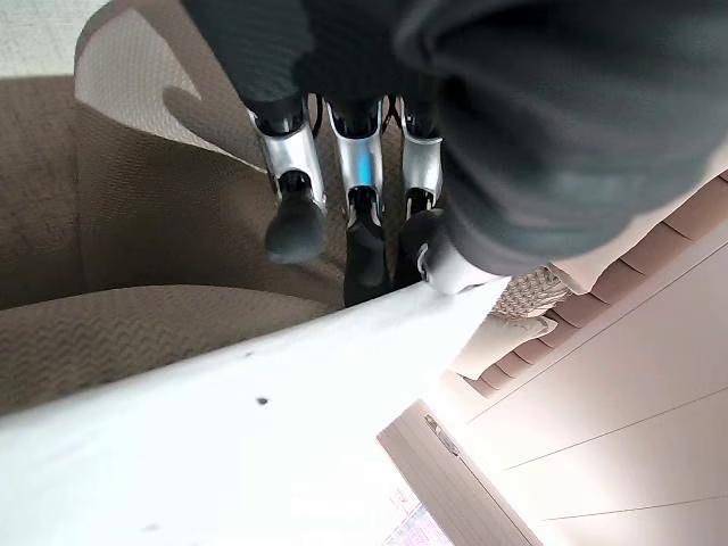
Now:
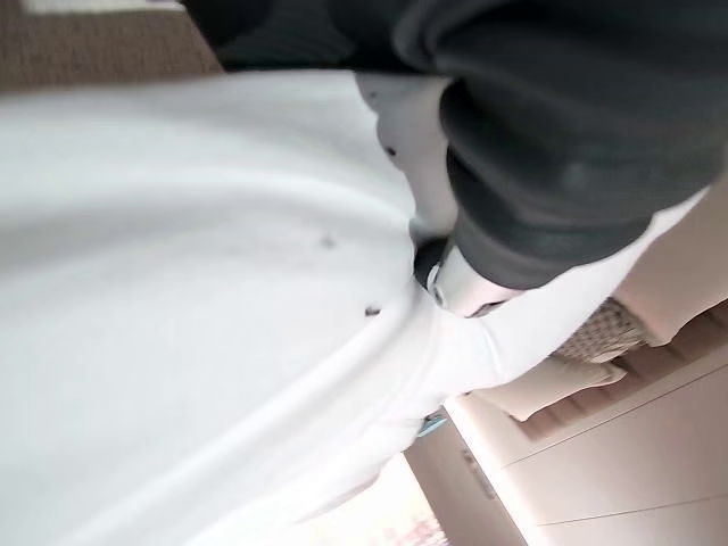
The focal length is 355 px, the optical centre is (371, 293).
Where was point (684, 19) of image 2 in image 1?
on the gripper
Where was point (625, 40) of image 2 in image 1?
on the gripper
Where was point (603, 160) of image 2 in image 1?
moved
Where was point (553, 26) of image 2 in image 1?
on the gripper
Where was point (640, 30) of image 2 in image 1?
on the gripper
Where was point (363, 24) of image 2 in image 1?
on the gripper
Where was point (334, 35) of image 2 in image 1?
moved
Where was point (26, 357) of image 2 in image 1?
out of view
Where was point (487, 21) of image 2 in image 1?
on the gripper
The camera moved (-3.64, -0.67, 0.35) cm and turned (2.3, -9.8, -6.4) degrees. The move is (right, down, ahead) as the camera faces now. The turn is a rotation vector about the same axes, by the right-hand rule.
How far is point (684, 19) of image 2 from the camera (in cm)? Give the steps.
Same point in image 1: it moves with the camera, so can't triangulate
Depth: about 5.1 cm
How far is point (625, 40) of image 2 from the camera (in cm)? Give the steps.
Same point in image 1: it moves with the camera, so can't triangulate
Depth: about 5.4 cm
